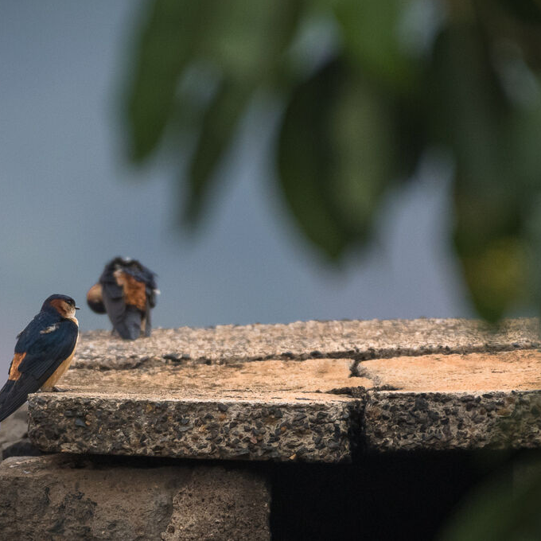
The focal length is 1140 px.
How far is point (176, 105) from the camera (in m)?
0.518
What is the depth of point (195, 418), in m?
0.877
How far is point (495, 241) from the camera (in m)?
0.535
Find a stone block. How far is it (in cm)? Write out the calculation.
Position in the image: (204, 412)
Edge pixels: (31, 414), (358, 405)
Size in pixels = √((358 − 31)² + (414 − 405)²) = 327 px
Physical size ≈ 25.5 cm
Distance = focal length × physical size / size in pixels = 1140 × 25.5 / 327 = 88.9 cm
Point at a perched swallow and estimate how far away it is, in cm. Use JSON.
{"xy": [33, 361], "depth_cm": 97.4}
